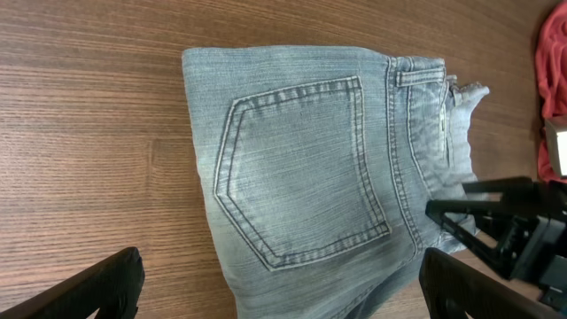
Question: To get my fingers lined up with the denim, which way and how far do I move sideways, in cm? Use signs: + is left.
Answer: -4.2

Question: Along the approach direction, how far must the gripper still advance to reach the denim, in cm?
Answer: 17.5

